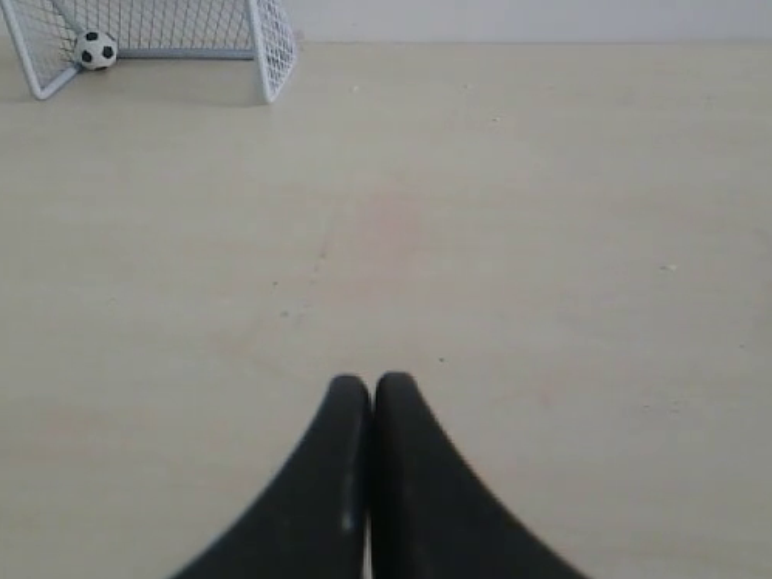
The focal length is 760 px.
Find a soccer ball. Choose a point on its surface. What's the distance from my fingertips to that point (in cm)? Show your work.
Where the fingertips would meet: at (375, 428), depth ≈ 12.0 cm
Soccer ball: at (93, 47), depth ≈ 66.6 cm
Ahead = object depth - fingertip depth = 66.6 - 12.0 = 54.6 cm
Right of the fingertips ≈ -24.7 cm
Down from the fingertips ≈ -18.7 cm
Total distance = √(ahead² + right² + down²) = √(54.6² + (-24.7)² + (-18.7)²) = 62.8 cm
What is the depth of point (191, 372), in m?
0.370
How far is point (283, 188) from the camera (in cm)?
49.7
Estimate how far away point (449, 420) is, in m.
0.336
